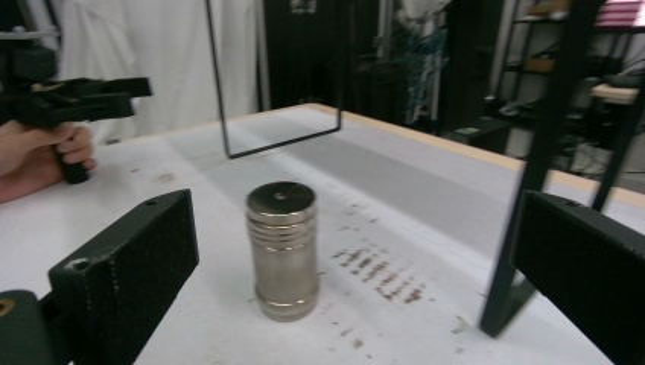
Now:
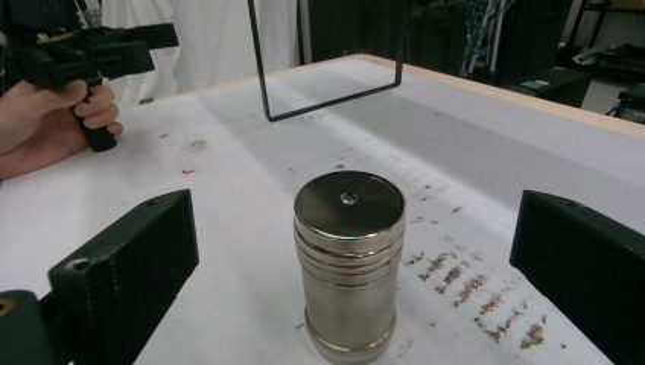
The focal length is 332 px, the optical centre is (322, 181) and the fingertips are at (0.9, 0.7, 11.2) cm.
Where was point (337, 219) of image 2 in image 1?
[273, 206]
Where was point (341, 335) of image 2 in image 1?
[279, 292]
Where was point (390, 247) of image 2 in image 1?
[306, 221]
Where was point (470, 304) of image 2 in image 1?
[375, 280]
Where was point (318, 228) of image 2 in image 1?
[262, 212]
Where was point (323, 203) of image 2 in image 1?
[264, 198]
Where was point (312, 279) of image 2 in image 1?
[258, 249]
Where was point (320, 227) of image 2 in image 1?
[263, 211]
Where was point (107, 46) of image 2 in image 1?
[97, 95]
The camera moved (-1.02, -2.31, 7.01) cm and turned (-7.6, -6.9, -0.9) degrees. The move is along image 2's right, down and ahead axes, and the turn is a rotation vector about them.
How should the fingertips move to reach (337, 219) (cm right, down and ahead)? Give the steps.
Match in image 1: (273, 206)
Lens distortion: small
With the camera's turn undone = (273, 206) rotated by (7.6, 6.9, 0.9) degrees = (313, 161)
Disparity in y = 161 - 219 = -58 px
Pixels from centre = 161 - 181 = -20 px
Depth = (focal length * move down - pixels from centre * move ahead) / disparity = (332 * (-2.31) - (-20) * 7.01) / (-58) = (-766.92 - (-140.2)) / (-58) = -626.72 / (-58) = 10.8 cm
Right of the camera = (x - centre x) * depth / focal length = (337 - 322) * 10.8 / 332 = 0.5 cm
Down from the camera = (y - centre y) * depth / focal length = (219 - 181) * 10.8 / 332 = 1.2 cm
From the fingertips = (right, down, depth) - fingertips = (0.5, 1.2, 10.8) - (0.9, 0.7, 11.2) = (-0.4, 0.5, -0.4) cm
Is that point where the fingertips would close? yes
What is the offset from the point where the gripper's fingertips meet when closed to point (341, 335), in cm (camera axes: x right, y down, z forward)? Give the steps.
Match in image 1: (279, 292)
Lens distortion: small
With the camera's turn undone = (279, 292) rotated by (7.6, 6.9, 0.9) degrees = (319, 244)
Disparity in y = 244 - 335 = -91 px
Pixels from centre = 244 - 181 = 63 px
Depth = (focal length * move down - pixels from centre * move ahead) / disparity = (332 * (-2.31) - 63 * 7.01) / (-91) = (-766.92 - 441.63) / (-91) = -1208.55 / (-91) = 13.3 cm
Right of the camera = (x - centre x) * depth / focal length = (341 - 322) * 13.3 / 332 = 0.8 cm
Down from the camera = (y - centre y) * depth / focal length = (335 - 181) * 13.3 / 332 = 6.2 cm
From the fingertips = (right, down, depth) - fingertips = (0.8, 6.2, 13.3) - (0.9, 0.7, 11.2) = (-0.1, 5.5, 2.1) cm
Is that point where the fingertips would close? no
